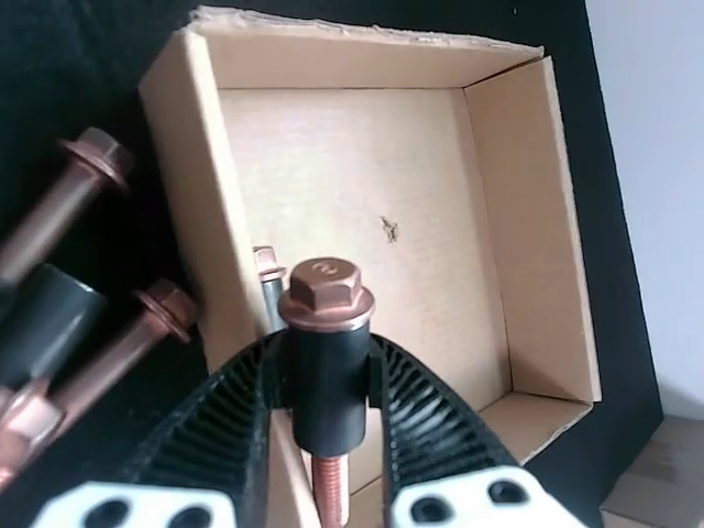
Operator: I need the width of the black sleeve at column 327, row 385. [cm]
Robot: I'd estimate 2.1 centimeters.
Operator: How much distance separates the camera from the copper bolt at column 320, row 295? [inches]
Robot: About 4.3 inches.
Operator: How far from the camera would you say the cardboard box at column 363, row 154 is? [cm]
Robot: Somewhere near 22.7 centimeters.
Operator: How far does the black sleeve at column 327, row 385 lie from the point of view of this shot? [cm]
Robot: Approximately 11.5 centimeters.
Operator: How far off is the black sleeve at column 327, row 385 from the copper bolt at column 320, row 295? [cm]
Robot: Just about 2.2 centimeters.
